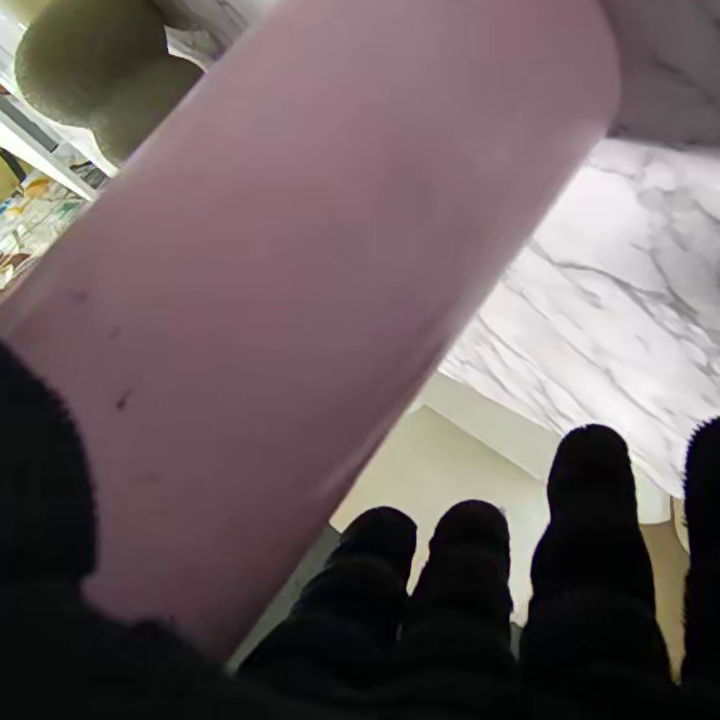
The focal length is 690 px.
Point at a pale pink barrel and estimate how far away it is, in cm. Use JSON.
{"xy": [240, 314], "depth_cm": 9.0}
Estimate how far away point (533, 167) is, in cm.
11.8
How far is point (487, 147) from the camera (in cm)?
10.9
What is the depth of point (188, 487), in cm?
8.8
